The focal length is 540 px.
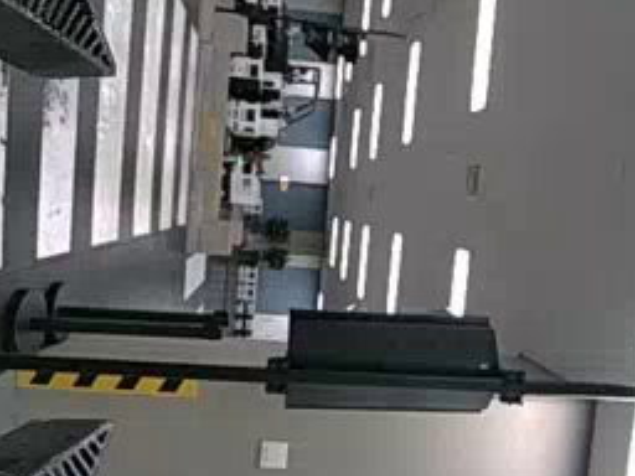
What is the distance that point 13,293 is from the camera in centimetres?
214.3

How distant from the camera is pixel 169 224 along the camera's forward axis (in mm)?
5236

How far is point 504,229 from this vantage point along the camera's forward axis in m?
3.65

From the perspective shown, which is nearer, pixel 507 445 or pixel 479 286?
pixel 507 445

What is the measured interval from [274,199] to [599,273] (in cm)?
872.1

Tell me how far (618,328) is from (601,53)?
1377mm

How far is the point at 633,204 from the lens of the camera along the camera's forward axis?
2.37 meters

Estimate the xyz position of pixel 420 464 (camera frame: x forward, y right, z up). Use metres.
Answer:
(2.431, 0.470, -1.042)

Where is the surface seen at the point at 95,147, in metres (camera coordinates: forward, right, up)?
(2.985, -1.233, 0.502)

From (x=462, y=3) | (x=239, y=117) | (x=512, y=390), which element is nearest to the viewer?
(x=512, y=390)

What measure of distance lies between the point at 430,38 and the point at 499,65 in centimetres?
209.0

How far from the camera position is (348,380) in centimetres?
165.2

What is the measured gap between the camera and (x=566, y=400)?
8.179 ft

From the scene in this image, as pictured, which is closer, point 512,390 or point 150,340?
point 512,390

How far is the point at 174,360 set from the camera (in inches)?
93.86

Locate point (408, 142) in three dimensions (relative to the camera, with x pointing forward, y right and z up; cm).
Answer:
(643.0, 107.7, 113.7)

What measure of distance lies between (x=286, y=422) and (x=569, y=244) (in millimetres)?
1749

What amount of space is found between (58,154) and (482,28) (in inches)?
134.40

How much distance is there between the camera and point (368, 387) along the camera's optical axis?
1.70 meters

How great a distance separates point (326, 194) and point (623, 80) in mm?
8625

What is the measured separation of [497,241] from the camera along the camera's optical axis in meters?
3.75

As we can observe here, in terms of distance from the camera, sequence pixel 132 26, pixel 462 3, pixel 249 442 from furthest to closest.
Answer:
pixel 462 3
pixel 132 26
pixel 249 442

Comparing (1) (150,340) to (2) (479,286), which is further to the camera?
(2) (479,286)
